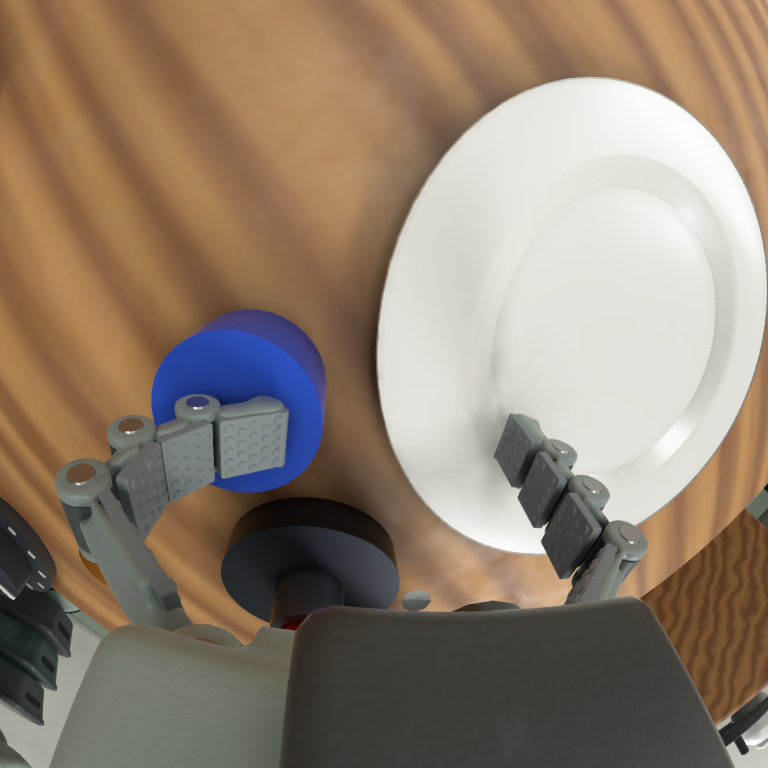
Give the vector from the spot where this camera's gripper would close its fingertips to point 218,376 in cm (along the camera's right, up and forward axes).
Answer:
(-5.2, 1.6, -2.9)

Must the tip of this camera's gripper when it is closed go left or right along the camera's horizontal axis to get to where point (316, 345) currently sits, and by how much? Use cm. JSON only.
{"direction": "left", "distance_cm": 2.4}

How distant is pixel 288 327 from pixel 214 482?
0.225 feet

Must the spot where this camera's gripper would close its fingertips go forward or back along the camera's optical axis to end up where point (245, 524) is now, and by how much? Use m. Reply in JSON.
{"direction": "forward", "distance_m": 0.026}

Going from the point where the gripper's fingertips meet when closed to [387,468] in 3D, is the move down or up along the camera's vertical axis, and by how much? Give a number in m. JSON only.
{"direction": "down", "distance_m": 0.028}

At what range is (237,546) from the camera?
16.7 centimetres

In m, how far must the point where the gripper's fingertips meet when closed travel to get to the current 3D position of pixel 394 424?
0.010

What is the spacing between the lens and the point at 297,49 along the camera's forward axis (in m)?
0.106

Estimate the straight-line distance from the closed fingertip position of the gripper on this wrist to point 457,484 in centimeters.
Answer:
5.5

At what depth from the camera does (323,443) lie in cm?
17.3

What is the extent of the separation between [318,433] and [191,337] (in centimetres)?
5.6

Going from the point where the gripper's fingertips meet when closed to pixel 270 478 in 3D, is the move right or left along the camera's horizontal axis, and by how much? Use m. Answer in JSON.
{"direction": "left", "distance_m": 0.040}

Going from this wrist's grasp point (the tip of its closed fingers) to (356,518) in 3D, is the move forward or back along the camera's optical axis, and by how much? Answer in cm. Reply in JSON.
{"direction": "forward", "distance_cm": 3.4}

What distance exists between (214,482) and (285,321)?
0.071 metres

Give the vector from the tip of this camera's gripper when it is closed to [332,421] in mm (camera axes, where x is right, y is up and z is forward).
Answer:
(-19, -3, 20)

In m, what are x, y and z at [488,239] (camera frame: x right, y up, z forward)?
(0.039, 0.054, 0.130)

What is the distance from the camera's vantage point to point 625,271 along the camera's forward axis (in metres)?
0.149

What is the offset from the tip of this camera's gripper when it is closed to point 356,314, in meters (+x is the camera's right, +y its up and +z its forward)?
(-0.007, 0.042, 0.003)

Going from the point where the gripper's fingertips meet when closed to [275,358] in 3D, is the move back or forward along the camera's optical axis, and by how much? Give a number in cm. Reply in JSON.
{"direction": "back", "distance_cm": 2.9}

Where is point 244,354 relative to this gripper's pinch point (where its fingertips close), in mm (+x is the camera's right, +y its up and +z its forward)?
(-42, 23, -31)
